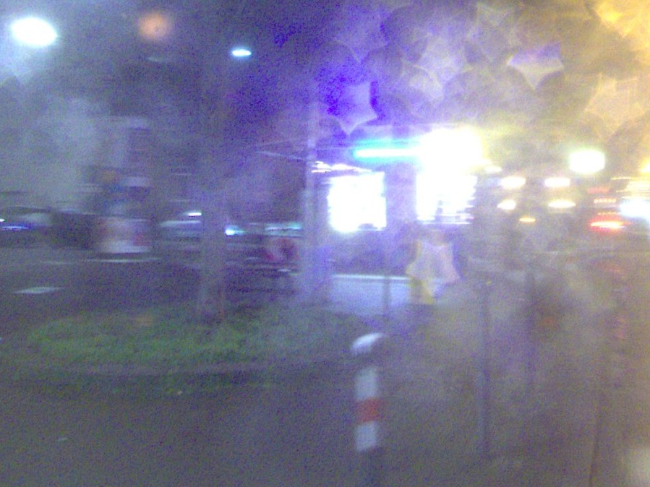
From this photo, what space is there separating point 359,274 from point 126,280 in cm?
461

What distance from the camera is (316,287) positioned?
10.5m

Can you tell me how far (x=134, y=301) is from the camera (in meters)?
10.8

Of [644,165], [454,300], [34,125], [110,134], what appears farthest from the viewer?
[644,165]

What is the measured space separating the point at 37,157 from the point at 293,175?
17.1 metres

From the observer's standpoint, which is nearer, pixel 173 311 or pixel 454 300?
pixel 173 311

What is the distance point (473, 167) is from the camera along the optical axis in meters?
14.6

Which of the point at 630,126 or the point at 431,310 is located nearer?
the point at 431,310

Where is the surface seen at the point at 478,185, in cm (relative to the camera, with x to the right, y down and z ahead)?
(305, -112, 1411)

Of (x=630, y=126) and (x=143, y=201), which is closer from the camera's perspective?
(x=143, y=201)

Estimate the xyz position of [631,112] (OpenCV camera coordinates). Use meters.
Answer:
(30.57, -12.59, 69.99)

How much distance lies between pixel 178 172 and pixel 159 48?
2979cm

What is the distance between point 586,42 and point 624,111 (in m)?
34.9

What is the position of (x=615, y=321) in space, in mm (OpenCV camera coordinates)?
(3895, 992, 9596)

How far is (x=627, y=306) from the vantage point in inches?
439

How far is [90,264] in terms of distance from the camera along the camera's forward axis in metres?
17.2

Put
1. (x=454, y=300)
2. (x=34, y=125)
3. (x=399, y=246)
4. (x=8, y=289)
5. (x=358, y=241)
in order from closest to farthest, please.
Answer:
1. (x=399, y=246)
2. (x=454, y=300)
3. (x=8, y=289)
4. (x=358, y=241)
5. (x=34, y=125)

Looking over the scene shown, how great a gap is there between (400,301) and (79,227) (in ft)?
60.8

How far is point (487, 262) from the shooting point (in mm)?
13824

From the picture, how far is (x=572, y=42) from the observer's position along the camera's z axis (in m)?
33.6

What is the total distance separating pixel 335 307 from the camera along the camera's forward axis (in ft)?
33.0

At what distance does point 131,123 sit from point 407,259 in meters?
11.4

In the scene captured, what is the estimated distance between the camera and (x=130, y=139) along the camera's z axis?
19.1 m
